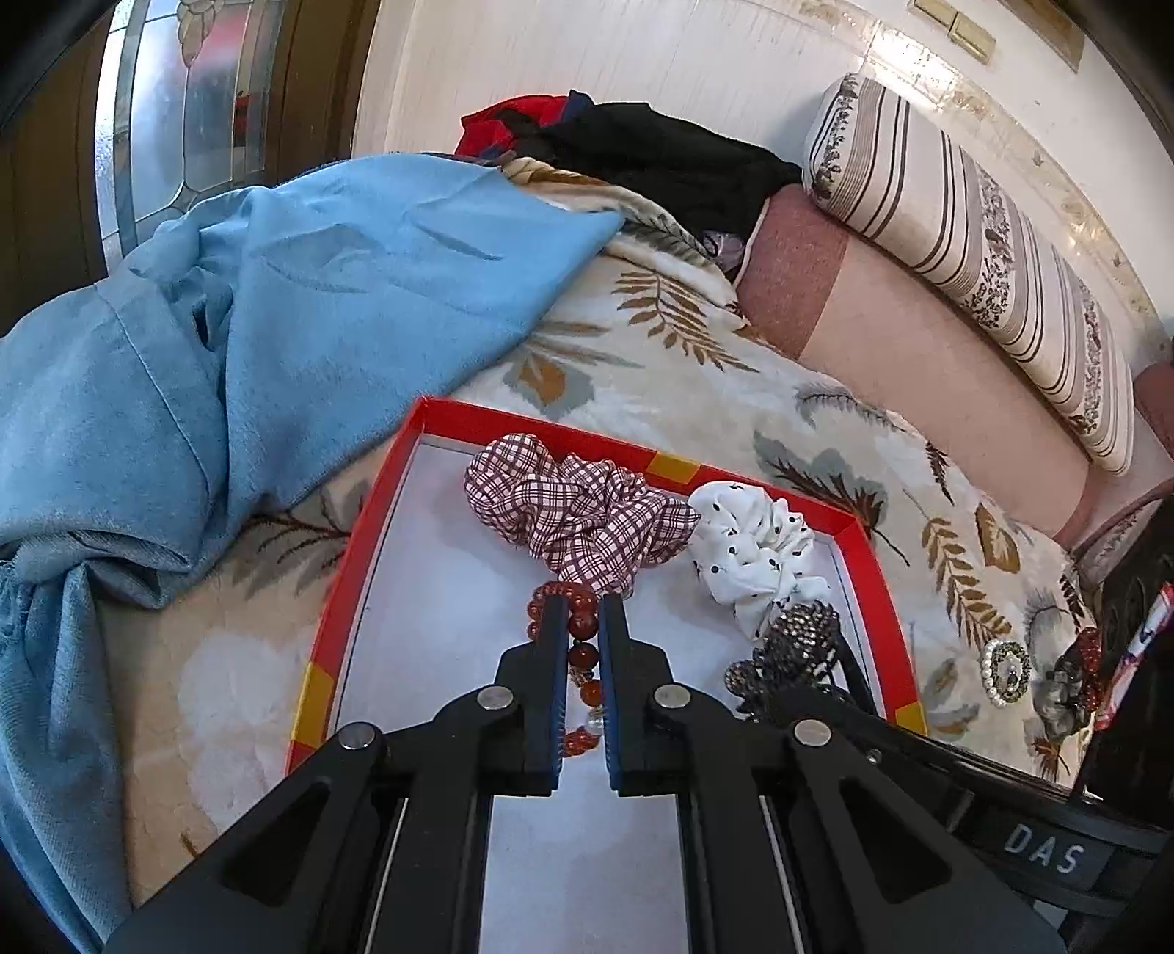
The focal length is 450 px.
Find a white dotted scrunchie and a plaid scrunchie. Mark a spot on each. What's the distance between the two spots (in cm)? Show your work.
White dotted scrunchie: at (756, 551), depth ~ 18.9 cm
Plaid scrunchie: at (580, 514), depth ~ 16.6 cm
Offset in the image plane ~ 8.0 cm
Depth offset = 18.9 - 16.6 = 2.3 cm
Straight-line distance = sqrt(offset in the image plane**2 + depth offset**2) = sqrt(8.0**2 + 2.3**2) = 8.3 cm
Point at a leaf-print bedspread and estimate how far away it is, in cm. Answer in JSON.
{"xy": [661, 367], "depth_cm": 33.4}
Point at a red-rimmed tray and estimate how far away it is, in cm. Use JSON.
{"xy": [345, 580], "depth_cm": 13.4}
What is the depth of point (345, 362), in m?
0.21
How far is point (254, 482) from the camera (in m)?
0.14
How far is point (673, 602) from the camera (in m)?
0.19
